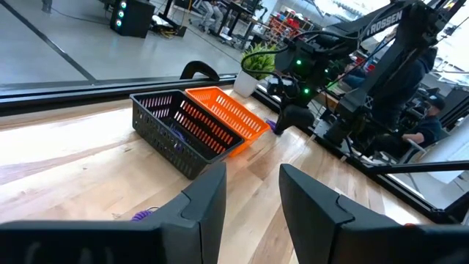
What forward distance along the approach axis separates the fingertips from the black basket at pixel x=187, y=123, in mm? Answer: 312 mm
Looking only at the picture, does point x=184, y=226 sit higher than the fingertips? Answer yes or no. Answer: no
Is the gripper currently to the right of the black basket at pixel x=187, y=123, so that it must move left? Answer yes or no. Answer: yes
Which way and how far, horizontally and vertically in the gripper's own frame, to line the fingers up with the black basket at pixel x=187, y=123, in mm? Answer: 99 mm left, 72 mm down
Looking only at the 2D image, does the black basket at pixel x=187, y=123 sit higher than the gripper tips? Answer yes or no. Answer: yes
